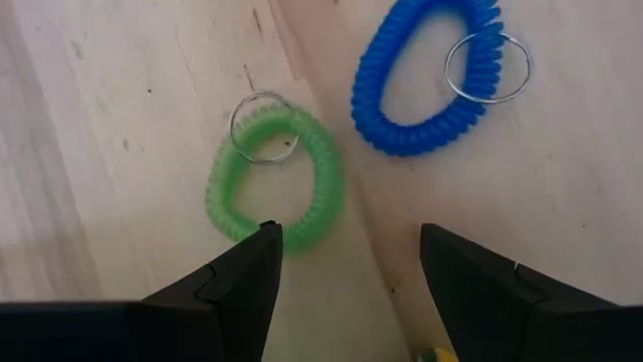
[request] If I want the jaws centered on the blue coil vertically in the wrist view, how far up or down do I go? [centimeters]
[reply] 3.2 up
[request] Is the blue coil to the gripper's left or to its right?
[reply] right
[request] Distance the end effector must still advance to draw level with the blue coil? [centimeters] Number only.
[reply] 0.8
